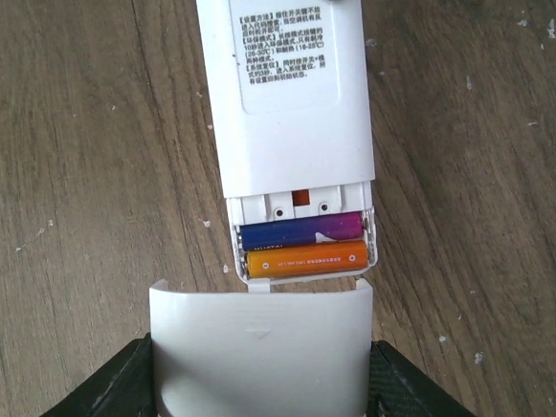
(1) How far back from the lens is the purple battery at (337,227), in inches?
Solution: Estimated at 5.0 in.
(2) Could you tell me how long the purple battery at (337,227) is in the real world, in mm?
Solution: My estimate is 42 mm.
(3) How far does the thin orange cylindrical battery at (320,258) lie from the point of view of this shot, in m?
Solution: About 0.128 m.
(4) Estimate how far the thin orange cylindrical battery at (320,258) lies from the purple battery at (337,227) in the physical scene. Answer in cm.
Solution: I get 1.2 cm.
